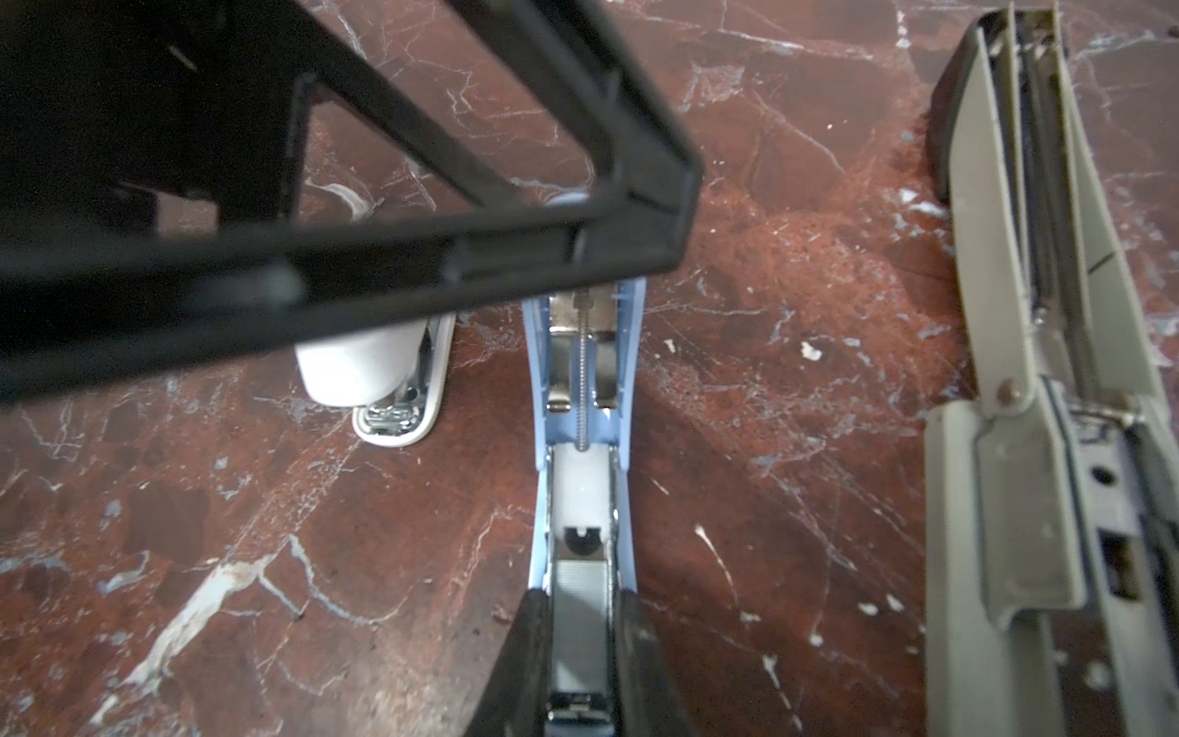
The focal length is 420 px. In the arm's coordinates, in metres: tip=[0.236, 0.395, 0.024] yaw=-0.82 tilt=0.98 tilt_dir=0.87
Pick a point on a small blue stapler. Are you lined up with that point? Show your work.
Small blue stapler: pixel (584, 446)
Where the gripper would land, going straight down: (569, 608)
Offset right in the picture ≈ 0.005 m
Offset up in the picture ≈ 0.032 m
Picture right, in the arm's axes = (cos(yaw), sin(yaw)) = (cos(-0.82), sin(-0.82)) = (0.682, -0.731)
Picture up, in the arm's axes = (-sin(yaw), cos(yaw)) = (0.731, 0.682)
Move = offset right × picture right + offset up × picture up = 0.005 × (0.682, -0.731) + 0.032 × (0.731, 0.682) = (0.027, 0.018) m
Goal = tip + move = (0.236, 0.395) + (0.027, 0.018) = (0.263, 0.413) m
Distance to move = √(0.027² + 0.018²) = 0.032 m
Lined up (within 0.02 m)? 0.032 ≥ 0.02, so no
